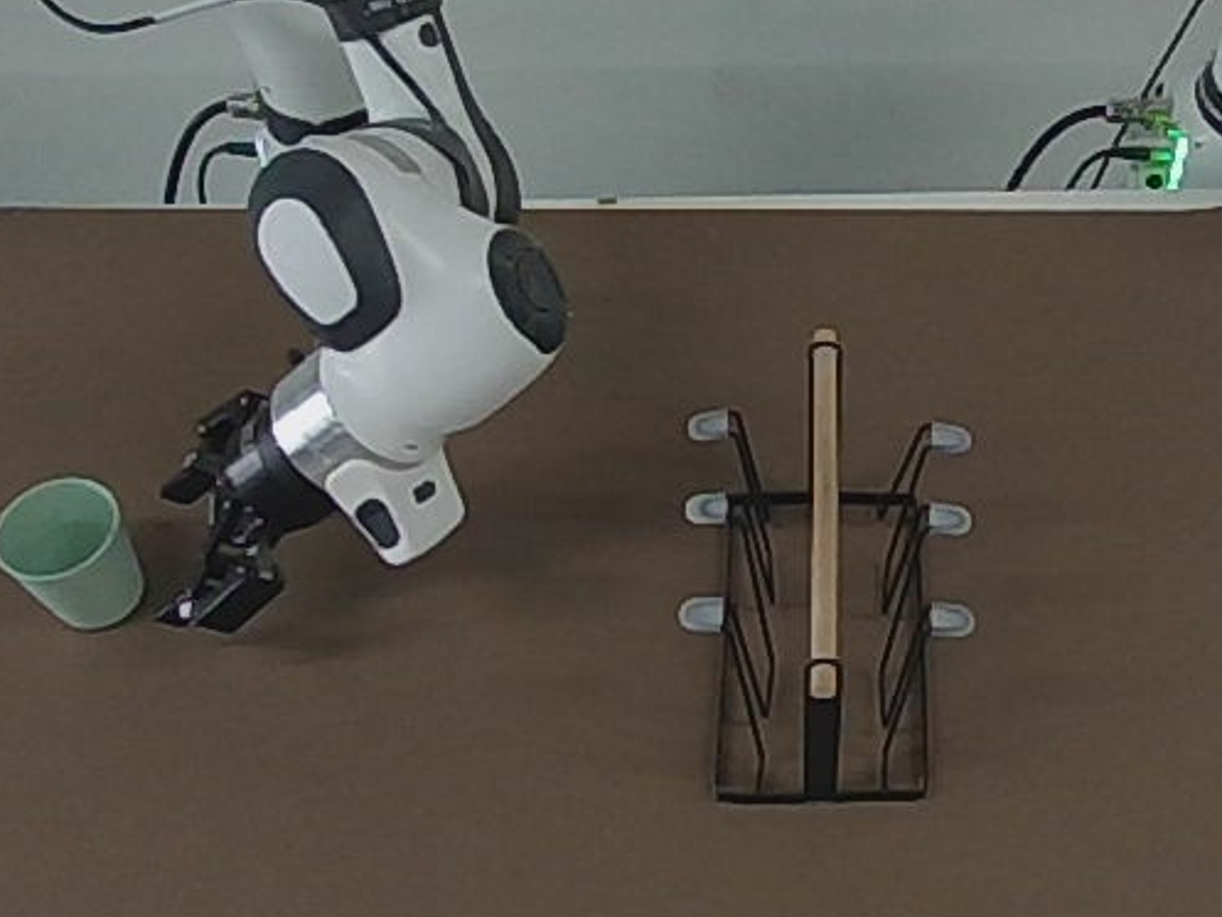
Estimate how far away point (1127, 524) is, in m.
1.071
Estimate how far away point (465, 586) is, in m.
1.029
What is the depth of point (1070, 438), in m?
1.116
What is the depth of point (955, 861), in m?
0.923
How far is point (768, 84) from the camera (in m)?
1.918
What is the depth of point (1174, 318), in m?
1.184
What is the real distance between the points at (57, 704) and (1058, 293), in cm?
77.9
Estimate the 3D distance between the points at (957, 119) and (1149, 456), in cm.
97.4
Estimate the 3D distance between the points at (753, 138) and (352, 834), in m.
1.278
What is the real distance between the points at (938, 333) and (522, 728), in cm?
44.5
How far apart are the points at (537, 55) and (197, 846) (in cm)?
121.1
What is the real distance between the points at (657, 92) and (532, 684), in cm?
113.5
